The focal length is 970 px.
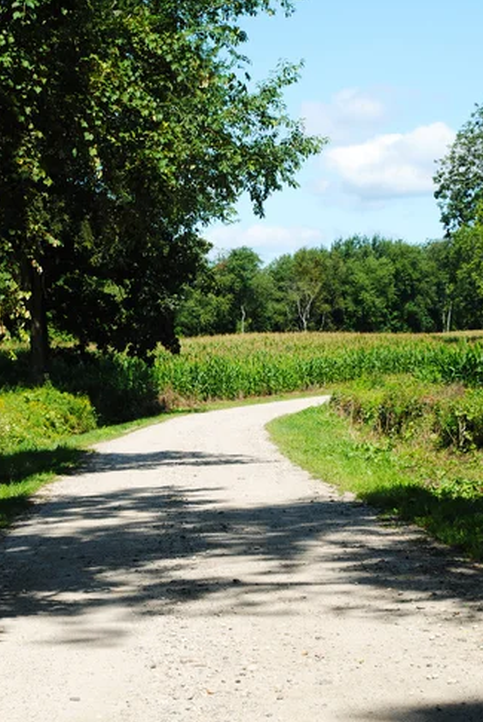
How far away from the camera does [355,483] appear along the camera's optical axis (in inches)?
531

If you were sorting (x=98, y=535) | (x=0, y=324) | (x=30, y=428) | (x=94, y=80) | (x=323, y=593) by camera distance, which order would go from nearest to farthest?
(x=323, y=593)
(x=98, y=535)
(x=94, y=80)
(x=30, y=428)
(x=0, y=324)

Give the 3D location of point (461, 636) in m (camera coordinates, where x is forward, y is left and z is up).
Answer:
(5.74, -1.31, -1.64)

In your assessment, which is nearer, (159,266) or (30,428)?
(30,428)

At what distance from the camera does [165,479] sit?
15.5 meters

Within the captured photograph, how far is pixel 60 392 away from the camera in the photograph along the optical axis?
3037 centimetres

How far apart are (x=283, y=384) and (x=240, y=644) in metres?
47.2

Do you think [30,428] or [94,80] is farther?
[30,428]

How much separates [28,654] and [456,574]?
3.42 m

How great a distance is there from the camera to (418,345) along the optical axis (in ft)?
209

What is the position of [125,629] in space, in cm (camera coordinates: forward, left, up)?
(627, 75, -174)

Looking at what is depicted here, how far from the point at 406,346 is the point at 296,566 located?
2182 inches

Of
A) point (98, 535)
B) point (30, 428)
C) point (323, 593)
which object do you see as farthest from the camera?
point (30, 428)

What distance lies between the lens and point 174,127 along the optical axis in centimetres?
1868

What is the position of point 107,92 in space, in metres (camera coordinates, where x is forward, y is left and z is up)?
(15.73, 2.18, 4.36)

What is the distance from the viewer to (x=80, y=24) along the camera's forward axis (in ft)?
50.8

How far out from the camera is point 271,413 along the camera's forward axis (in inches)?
1362

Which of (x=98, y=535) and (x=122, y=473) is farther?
(x=122, y=473)

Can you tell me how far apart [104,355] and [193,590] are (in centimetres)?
3121

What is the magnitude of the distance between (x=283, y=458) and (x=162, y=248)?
621 inches

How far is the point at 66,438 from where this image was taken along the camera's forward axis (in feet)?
86.9

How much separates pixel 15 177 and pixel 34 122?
4.02 meters

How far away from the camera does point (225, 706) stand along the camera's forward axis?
470cm
